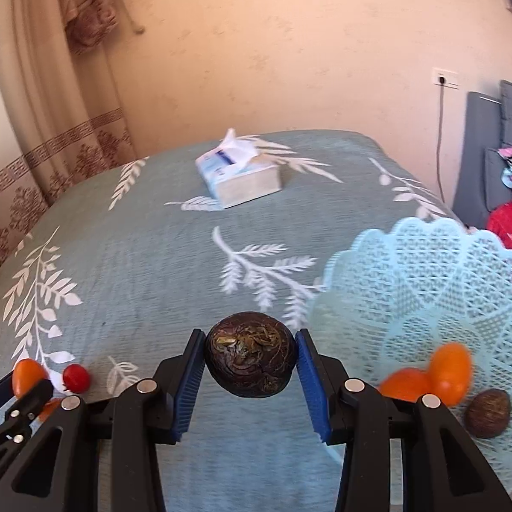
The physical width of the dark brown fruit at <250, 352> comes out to 4 centimeters.
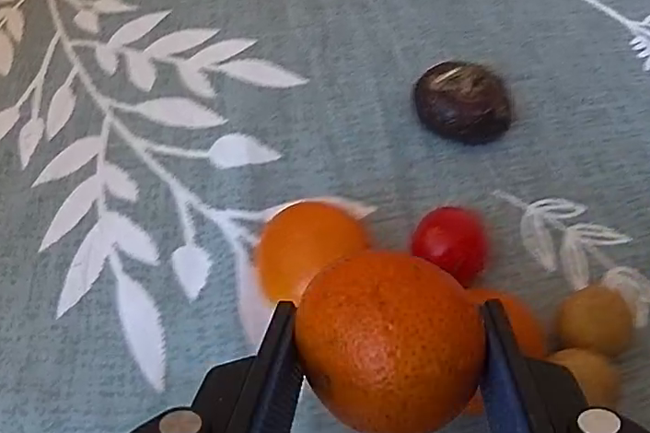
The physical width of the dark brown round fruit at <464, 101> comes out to 4 centimeters.
